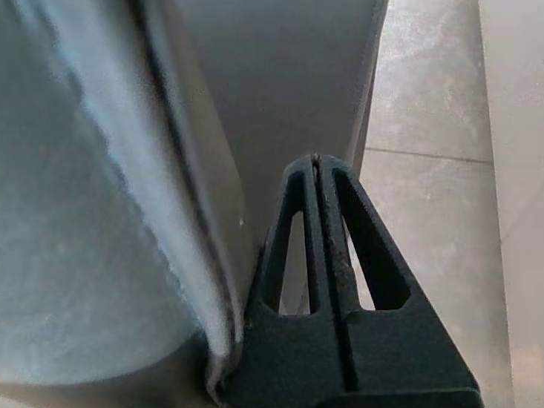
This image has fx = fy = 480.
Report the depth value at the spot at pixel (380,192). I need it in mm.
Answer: Around 903 mm
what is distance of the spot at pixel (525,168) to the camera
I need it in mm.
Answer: Around 762 mm
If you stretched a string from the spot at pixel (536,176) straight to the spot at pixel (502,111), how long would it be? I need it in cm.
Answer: Around 27.0 cm
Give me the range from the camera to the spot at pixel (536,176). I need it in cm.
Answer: Around 70.6 cm
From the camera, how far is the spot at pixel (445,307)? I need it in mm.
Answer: Around 779 mm
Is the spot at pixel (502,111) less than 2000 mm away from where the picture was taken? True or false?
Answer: True
